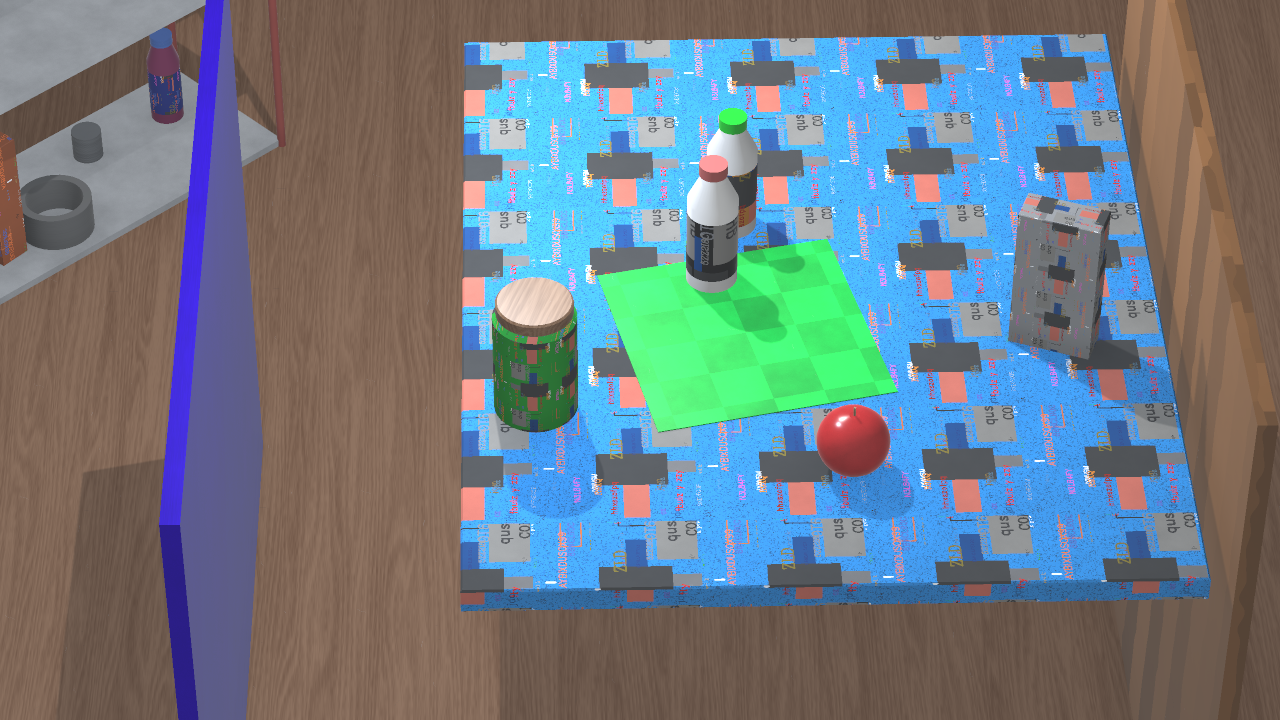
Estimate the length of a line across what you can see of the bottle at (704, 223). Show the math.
Actual size ≈ 5.2 cm
Endpoints: (687, 223), (737, 224)
Size in pixels = √((737 - 687)² + (224 - 223)²) = 50 px
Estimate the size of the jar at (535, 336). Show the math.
Actual size ≈ 15.8 cm
Endpoints: (535, 277), (535, 431)
Size in pixels = 431 - 277 = 154 px
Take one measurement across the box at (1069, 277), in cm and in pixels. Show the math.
Actual size ≈ 9.3 cm
Endpoints: (1014, 272), (1103, 280)
Size in pixels = √((1103 - 1014)² + (280 - 272)²) = 89 px
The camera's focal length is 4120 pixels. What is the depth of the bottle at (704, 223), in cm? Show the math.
Distance from the camera = focal length × actual size / size in pixels = 4120 × 5.2 / 50 = 428.5 cm
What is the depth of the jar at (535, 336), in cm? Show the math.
Distance from the camera = focal length × actual size / size in pixels = 4120 × 15.8 / 154 = 422.7 cm
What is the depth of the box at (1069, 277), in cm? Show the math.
Distance from the camera = focal length × actual size / size in pixels = 4120 × 9.3 / 89 = 430.5 cm
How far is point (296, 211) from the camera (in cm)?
543.9
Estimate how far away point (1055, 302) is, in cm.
423.5
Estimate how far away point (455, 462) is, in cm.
506.6
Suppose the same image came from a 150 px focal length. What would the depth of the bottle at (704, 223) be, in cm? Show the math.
Distance from the camera = focal length × actual size / size in pixels = 150 × 5.2 / 50 = 15.6 cm
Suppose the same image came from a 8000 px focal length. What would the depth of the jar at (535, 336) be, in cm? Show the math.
Distance from the camera = focal length × actual size / size in pixels = 8000 × 15.8 / 154 = 820.8 cm
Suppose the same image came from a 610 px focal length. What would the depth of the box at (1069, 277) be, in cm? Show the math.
Distance from the camera = focal length × actual size / size in pixels = 610 × 9.3 / 89 = 63.7 cm
